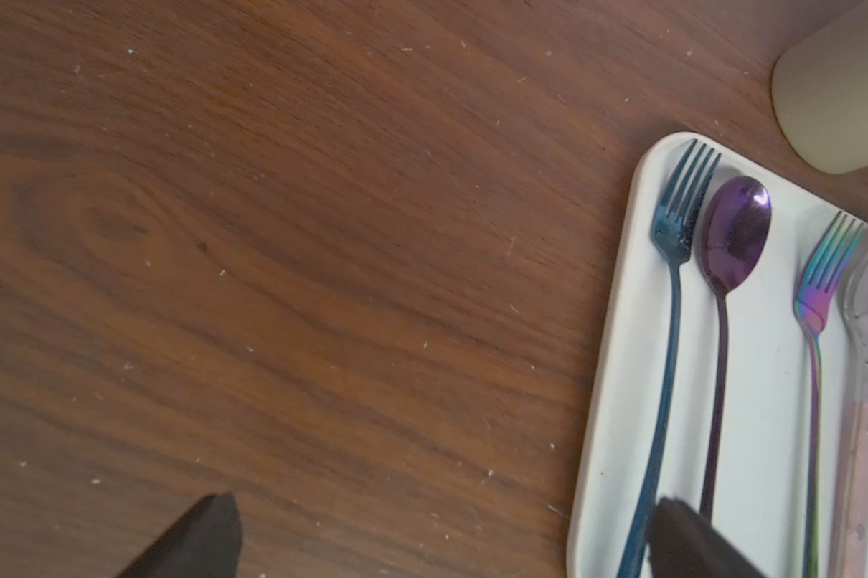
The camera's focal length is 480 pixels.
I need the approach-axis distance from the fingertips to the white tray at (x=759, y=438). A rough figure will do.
11cm
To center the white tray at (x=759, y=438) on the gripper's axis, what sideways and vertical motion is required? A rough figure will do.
right by 17cm / down by 12cm
